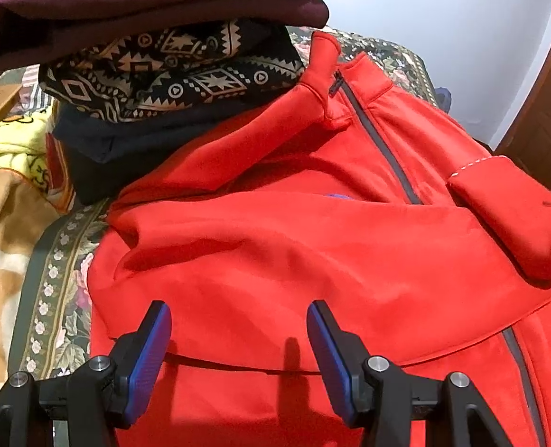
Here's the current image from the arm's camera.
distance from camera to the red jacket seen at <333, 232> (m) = 0.222
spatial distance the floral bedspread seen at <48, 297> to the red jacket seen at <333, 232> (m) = 0.258
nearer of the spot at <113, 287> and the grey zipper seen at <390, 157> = spot at <113, 287>
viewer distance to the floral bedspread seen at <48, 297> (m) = 0.200
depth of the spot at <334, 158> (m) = 0.273
